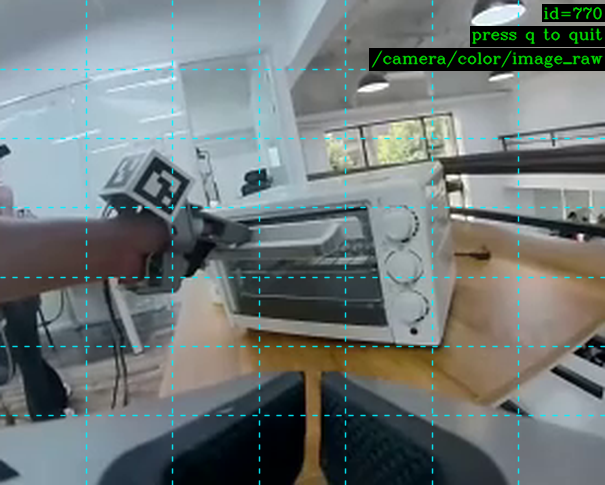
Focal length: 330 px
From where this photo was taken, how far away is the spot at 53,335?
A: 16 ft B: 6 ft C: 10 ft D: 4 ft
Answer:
C: 10 ft
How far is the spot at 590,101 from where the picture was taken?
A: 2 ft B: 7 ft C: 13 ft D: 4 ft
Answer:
C: 13 ft
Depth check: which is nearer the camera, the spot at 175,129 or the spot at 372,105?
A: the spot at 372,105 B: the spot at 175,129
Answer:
B: the spot at 175,129
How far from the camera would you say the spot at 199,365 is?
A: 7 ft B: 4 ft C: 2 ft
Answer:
C: 2 ft
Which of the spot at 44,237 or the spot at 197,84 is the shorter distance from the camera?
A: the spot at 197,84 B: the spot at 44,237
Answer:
B: the spot at 44,237
